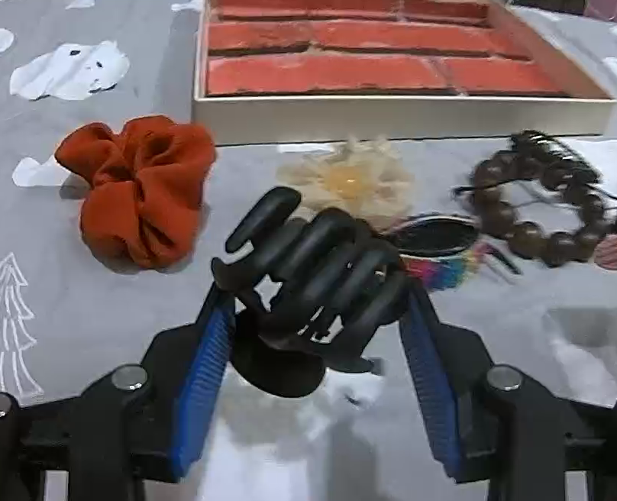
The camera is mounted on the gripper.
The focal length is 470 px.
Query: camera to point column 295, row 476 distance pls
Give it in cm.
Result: 16.0 centimeters
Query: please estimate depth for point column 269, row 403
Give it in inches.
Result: 7.0 inches
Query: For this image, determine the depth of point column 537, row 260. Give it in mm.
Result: 239 millimeters
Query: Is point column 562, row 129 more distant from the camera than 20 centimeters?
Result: yes
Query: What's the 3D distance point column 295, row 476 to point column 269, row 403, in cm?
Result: 3.2 centimeters
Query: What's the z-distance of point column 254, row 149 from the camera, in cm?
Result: 28.7 centimeters
